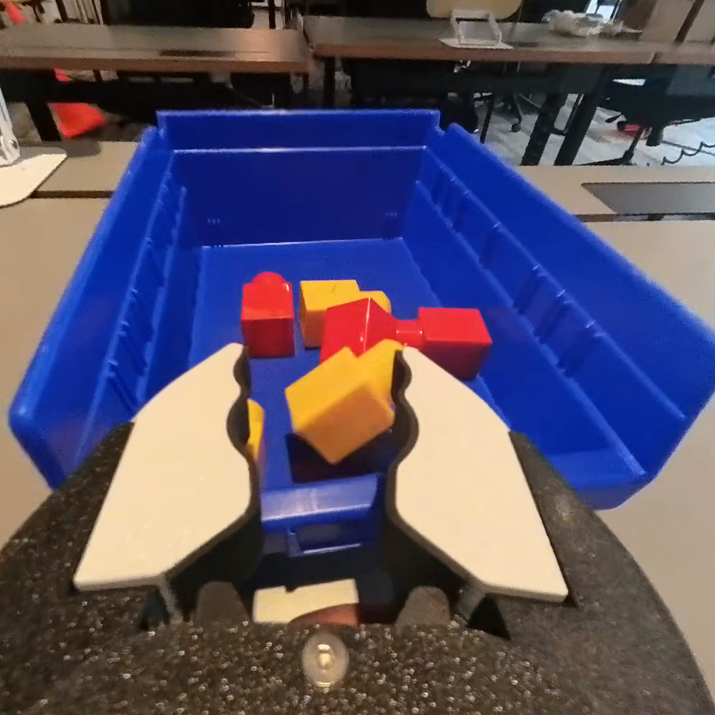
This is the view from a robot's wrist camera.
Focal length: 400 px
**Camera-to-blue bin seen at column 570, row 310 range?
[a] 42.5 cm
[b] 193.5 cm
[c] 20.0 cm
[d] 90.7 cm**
c

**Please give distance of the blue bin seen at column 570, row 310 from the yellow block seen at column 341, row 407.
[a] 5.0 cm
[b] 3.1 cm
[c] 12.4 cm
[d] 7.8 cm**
c

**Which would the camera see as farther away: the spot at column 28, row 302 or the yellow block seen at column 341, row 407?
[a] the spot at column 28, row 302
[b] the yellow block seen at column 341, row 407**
a

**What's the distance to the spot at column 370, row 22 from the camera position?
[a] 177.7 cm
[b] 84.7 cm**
a

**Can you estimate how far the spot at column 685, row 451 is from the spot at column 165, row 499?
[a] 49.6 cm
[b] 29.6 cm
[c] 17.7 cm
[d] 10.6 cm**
b

